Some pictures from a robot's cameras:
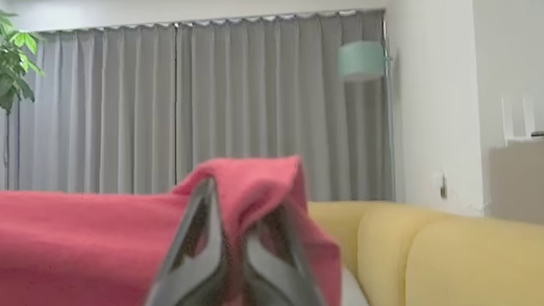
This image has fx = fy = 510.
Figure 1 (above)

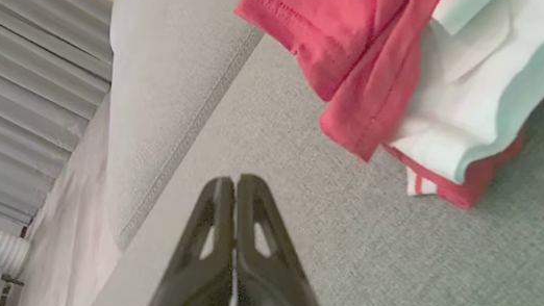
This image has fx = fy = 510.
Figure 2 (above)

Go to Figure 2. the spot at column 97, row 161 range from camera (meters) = 2.76
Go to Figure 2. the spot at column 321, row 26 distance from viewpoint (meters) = 0.22
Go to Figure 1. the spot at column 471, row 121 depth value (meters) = 1.88
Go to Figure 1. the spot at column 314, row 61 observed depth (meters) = 3.77
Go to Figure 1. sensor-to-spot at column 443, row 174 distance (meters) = 2.28
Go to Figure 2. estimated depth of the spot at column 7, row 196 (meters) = 3.80
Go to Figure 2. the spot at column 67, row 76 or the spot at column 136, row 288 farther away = spot at column 67, row 76
